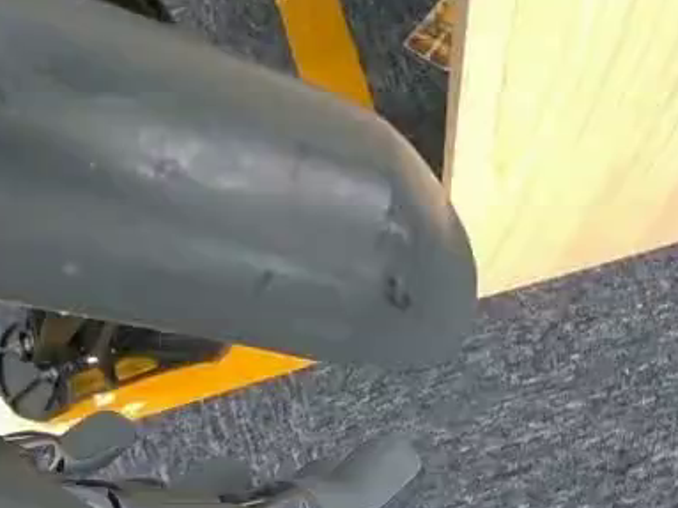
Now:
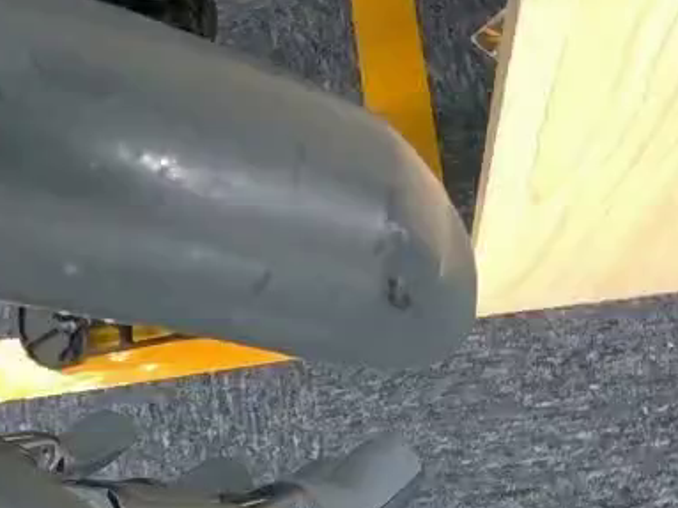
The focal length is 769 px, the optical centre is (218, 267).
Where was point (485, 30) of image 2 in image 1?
[416, 35]
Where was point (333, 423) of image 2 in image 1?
[329, 432]
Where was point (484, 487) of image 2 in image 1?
[486, 471]
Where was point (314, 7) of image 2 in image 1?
[249, 35]
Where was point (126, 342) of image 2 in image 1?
[110, 382]
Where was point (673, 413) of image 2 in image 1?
[654, 369]
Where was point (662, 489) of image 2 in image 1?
[657, 444]
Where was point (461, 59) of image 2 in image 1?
[396, 64]
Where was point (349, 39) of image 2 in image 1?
[288, 61]
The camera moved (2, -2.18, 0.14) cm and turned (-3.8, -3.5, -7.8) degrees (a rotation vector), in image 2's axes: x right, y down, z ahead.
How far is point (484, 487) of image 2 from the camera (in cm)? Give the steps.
In image 1: (486, 471)
Lens distortion: small
Corrected for the turn = (486, 471) rotated by (3.8, 3.5, 7.8) degrees = (507, 459)
Parallax in y = 459 - 487 = -28 px
Pixels from centre = 459 - 267 = 192 px
Depth = (focal length * move down - pixels from centre * move ahead) / parallax = (769 * (-2.18) - 192 * 0.14) / (-28) = (-1676.42 - 26.88) / (-28) = -1703.3 / (-28) = 60.8 cm
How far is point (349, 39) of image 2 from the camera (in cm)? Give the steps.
In image 1: (288, 61)
Lens distortion: small
Corrected for the turn = (288, 61) rotated by (3.8, 3.5, 7.8) degrees = (369, 18)
Parallax in y = 18 - 39 = -21 px
Pixels from centre = 18 - 267 = -249 px
Depth = (focal length * move down - pixels from centre * move ahead) / parallax = (769 * (-2.18) - (-249) * 0.14) / (-21) = (-1676.42 - (-34.86)) / (-21) = -1641.56 / (-21) = 78.2 cm
